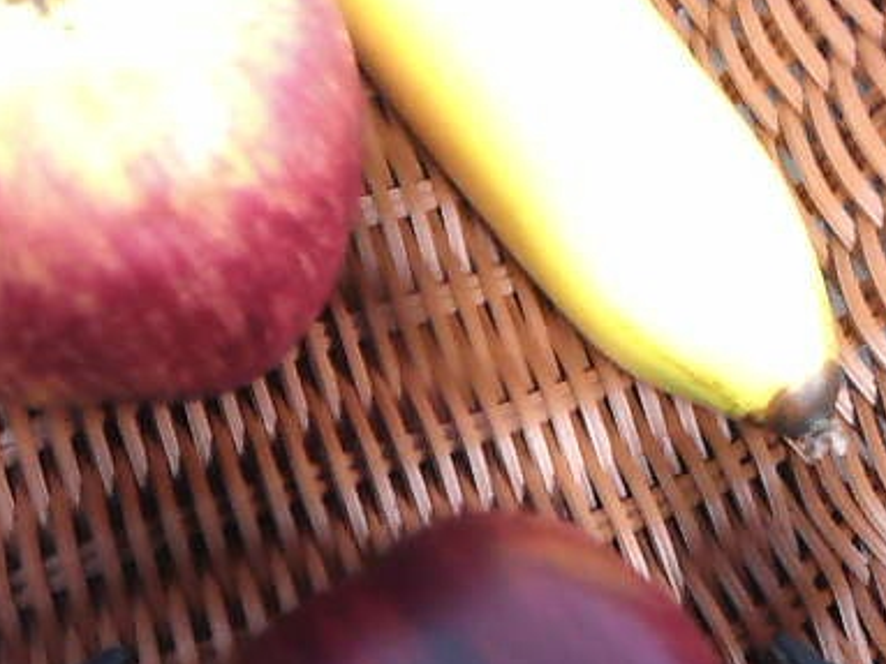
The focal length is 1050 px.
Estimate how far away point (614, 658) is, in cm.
9.9
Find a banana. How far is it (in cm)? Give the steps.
Location: (535, 70)
Opposite edges: (471, 199), (677, 35)
Apparent size = √((677 - 471)² + (199 - 35)²) = 263 px
Physical size ≈ 3.7 cm
Depth = focal length · physical size / apparent size = 1050 · 3.7 / 263 = 14.8 cm
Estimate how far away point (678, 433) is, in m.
0.172
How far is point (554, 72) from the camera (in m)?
0.146
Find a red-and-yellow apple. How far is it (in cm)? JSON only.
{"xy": [61, 93], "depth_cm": 10.9}
